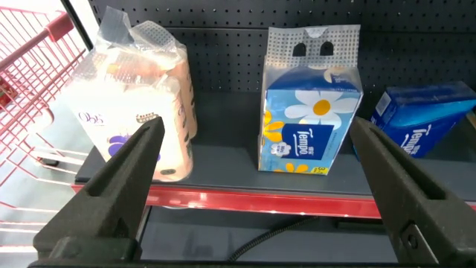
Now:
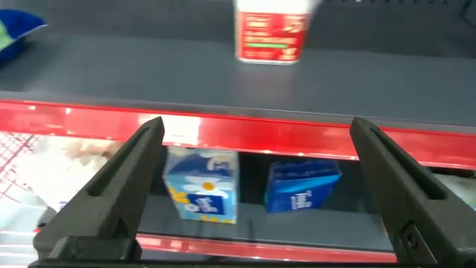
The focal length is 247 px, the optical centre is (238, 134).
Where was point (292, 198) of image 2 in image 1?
[406, 137]
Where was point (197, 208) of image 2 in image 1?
[288, 149]
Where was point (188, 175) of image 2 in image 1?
[299, 89]
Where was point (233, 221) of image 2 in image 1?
[327, 171]
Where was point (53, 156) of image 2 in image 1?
[103, 76]
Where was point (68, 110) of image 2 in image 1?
out of view
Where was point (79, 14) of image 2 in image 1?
out of view
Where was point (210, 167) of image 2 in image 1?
[327, 79]
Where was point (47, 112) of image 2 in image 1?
out of view
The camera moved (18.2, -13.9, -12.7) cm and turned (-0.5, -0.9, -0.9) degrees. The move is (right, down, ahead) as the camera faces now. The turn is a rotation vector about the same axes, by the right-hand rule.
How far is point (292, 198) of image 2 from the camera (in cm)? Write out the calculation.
Same point in image 1: (406, 137)
Lens distortion: small
With the camera's turn undone = (406, 137) rotated by (0.5, 0.9, 0.9) degrees = (412, 138)
Shift in x = 412 - 292 = 120 px
Pixels from centre = 412 - 238 = 174 px
Depth = (focal length * move right - pixels from centre * move ahead) / shift = (247 * 18.2 - 174 * (-12.7)) / 120 = (4495.4 - (-2209.8)) / 120 = 6705.2 / 120 = 55.9 cm
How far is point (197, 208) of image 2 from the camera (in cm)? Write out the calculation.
Same point in image 1: (288, 149)
Lens distortion: small
With the camera's turn undone = (288, 149) rotated by (0.5, 0.9, 0.9) degrees = (292, 148)
Shift in x = 292 - 197 = 95 px
Pixels from centre = 292 - 238 = 54 px
Depth = (focal length * move right - pixels from centre * move ahead) / shift = (247 * 18.2 - 54 * (-12.7)) / 95 = (4495.4 - (-685.8)) / 95 = 5181.2 / 95 = 54.5 cm
